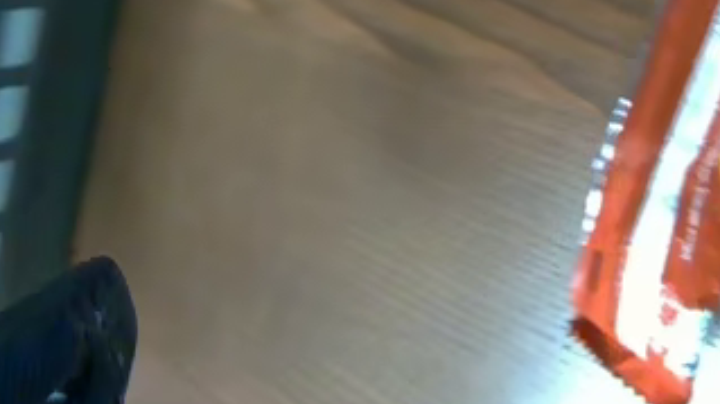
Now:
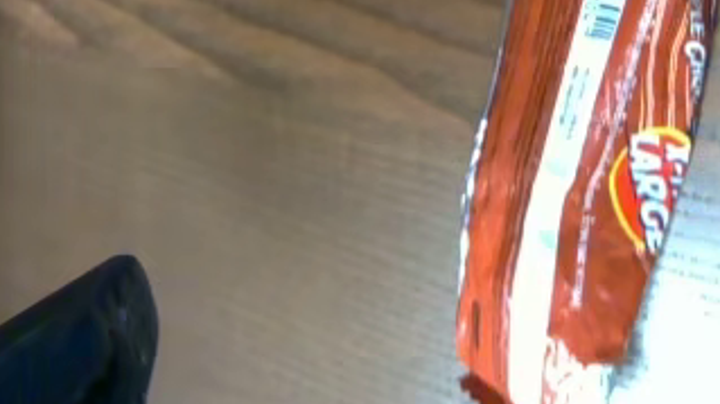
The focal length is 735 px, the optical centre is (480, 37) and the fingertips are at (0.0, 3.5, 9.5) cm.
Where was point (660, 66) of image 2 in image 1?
out of view
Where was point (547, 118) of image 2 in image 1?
[680, 102]
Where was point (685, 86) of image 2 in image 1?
out of view
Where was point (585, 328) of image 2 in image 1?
[692, 278]
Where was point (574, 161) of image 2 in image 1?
[698, 140]
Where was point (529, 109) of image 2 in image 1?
[666, 93]
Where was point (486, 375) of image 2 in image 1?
[596, 317]
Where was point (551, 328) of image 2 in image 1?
[664, 275]
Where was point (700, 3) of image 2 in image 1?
out of view
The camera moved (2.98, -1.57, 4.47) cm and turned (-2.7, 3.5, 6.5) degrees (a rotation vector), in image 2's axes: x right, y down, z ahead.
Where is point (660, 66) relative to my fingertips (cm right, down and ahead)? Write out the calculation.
Same point in image 1: out of view, so can't triangulate
Estimated depth ≈ 16.4 cm
Right of the camera = (x - centre x) * depth / focal length = (660 - 480) * 16.4 / 735 = 4.0 cm
Down from the camera = (y - centre y) * depth / focal length = (66 - 37) * 16.4 / 735 = 0.6 cm
Offset = (right, down, depth) - fingertips = (4.0, 0.6, 16.4) - (0.0, 3.5, 9.5) = (4.0, -2.9, 6.9) cm
Between the fingers? no
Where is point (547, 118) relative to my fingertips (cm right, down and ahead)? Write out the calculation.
Same point in image 1: (680, 102)
Lens distortion: small
With the camera's turn undone = (680, 102) rotated by (2.7, -3.5, -6.5) degrees = (636, 46)
Parallax in x = 636 - 547 = 89 px
Pixels from centre = 636 - 480 = 156 px
Depth = (focal length * move right - pixels from centre * move ahead) / parallax = (735 * 2.98 - 156 * 4.47) / 89 = (2190.3 - 697.32) / 89 = 1492.98 / 89 = 16.8 cm
Right of the camera = (x - centre x) * depth / focal length = (547 - 480) * 16.8 / 735 = 1.5 cm
Down from the camera = (y - centre y) * depth / focal length = (118 - 37) * 16.8 / 735 = 1.9 cm
Offset = (right, down, depth) - fingertips = (1.5, 1.9, 16.8) - (0.0, 3.5, 9.5) = (1.5, -1.6, 7.3) cm
Between the fingers? no
